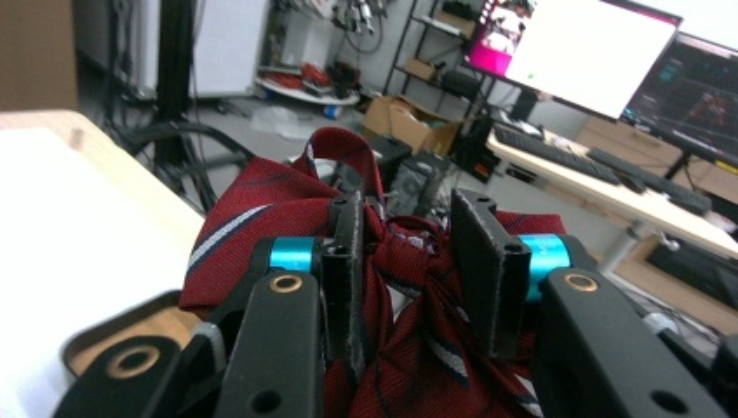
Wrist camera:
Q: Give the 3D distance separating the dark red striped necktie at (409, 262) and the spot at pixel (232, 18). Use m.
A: 2.33 meters
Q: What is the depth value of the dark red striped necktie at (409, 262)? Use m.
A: 0.11 meters
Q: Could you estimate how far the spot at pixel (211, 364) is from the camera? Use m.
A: 0.06 meters
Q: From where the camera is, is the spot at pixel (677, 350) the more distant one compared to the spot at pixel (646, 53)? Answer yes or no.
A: No
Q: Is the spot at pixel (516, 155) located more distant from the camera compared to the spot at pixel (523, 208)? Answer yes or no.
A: No
